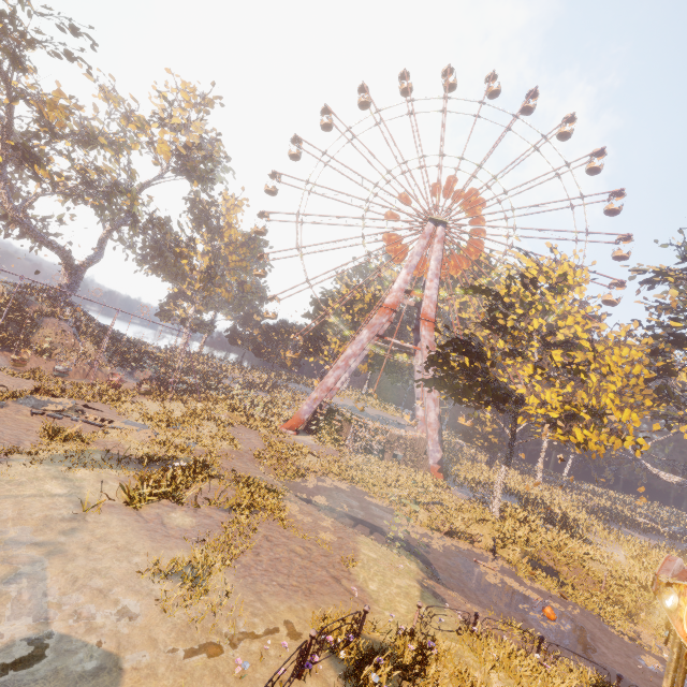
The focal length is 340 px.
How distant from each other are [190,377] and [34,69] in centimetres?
3302

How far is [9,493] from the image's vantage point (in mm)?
9859

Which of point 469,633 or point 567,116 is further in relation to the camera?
point 567,116

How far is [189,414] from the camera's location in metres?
25.3

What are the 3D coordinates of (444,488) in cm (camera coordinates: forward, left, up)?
(3156, -932, -1336)

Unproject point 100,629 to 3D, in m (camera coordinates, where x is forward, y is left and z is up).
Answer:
(6.75, 4.78, -5.62)

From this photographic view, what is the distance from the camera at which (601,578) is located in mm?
19578

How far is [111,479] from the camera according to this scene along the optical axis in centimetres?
1253

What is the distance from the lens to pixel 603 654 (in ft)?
43.5

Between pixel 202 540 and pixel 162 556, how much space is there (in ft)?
4.11

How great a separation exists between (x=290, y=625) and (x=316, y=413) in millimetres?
30459

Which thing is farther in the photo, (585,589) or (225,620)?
(585,589)

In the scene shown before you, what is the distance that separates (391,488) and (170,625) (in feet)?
67.4

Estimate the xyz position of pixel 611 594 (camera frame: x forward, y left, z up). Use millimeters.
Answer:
(18922, -14753, -13807)

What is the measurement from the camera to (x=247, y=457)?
21.2 m

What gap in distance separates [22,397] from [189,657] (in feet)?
58.0

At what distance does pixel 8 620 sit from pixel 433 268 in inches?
1473

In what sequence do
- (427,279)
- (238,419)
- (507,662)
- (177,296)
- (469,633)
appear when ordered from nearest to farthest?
(507,662)
(469,633)
(238,419)
(427,279)
(177,296)

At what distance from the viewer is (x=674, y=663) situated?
4.27 metres

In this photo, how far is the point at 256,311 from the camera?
70375 mm

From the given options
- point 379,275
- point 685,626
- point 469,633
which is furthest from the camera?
point 379,275

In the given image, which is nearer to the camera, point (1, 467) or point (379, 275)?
point (1, 467)

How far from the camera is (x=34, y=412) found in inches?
656
